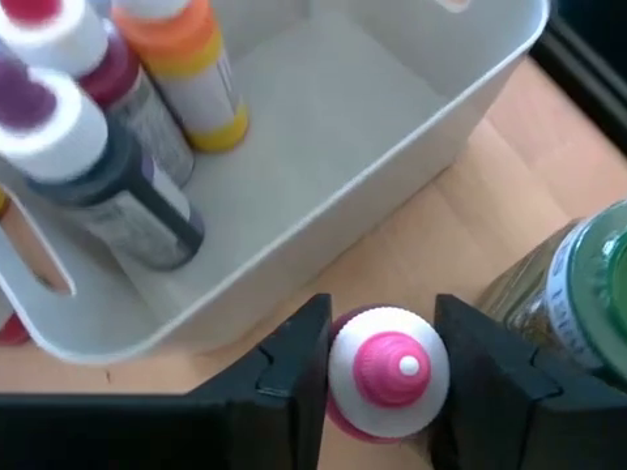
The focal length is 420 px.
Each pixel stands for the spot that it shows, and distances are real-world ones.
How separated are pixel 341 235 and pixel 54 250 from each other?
104 millimetres

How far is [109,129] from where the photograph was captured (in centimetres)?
13.2

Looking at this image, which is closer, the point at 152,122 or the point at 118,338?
the point at 118,338

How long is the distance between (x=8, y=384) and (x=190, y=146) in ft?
0.444

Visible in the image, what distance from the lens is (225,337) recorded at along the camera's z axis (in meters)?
0.171

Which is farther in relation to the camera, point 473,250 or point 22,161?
point 473,250

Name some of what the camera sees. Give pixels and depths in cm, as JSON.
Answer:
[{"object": "white tub", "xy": [352, 145], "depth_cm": 21.9}, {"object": "orange-capped bottle", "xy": [188, 71], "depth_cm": 16.7}]

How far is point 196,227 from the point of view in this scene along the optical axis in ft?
0.646

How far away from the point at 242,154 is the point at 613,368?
0.185 meters

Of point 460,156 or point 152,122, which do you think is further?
point 460,156

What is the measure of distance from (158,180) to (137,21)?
5.3cm

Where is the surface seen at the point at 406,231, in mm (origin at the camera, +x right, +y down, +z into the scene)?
(45, -2, 203)

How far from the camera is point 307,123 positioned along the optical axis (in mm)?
226

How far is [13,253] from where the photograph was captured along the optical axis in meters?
0.135

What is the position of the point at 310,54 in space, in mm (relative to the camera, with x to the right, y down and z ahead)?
(-2, -102, 240)

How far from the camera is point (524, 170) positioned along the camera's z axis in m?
0.209

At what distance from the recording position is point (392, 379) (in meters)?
0.082

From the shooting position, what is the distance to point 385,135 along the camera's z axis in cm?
21.8
